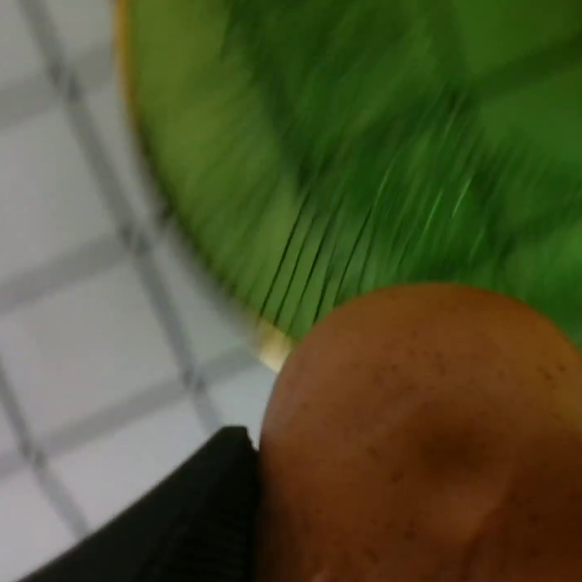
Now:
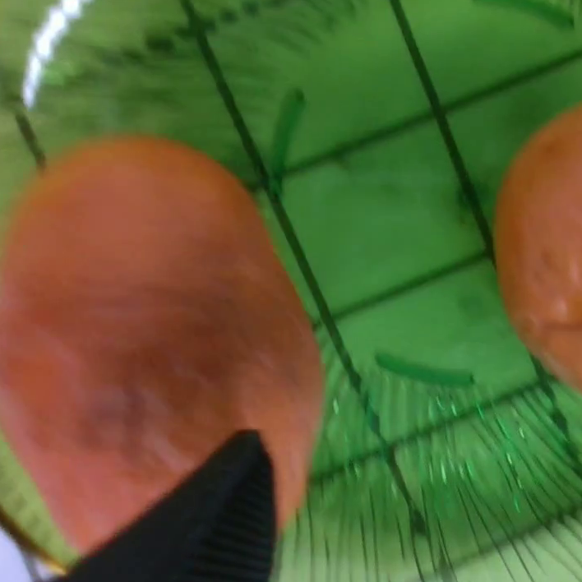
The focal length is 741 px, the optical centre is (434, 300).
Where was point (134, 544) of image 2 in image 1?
on the gripper
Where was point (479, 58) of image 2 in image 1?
out of view
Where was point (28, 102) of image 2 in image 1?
out of view
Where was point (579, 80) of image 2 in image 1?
out of view
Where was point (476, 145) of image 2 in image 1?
out of view
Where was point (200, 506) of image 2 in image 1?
on the gripper
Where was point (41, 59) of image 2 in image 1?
out of view
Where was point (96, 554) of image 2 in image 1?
on the gripper
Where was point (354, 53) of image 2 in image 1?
out of view
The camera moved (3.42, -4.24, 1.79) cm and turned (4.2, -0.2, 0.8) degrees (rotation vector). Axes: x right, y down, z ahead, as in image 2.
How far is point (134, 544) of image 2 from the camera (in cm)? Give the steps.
In image 1: it moves with the camera, so can't triangulate
Estimated depth ≈ 8.1 cm
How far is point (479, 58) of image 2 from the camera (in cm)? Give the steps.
In image 1: out of view, so can't triangulate
Estimated depth ≈ 18.1 cm
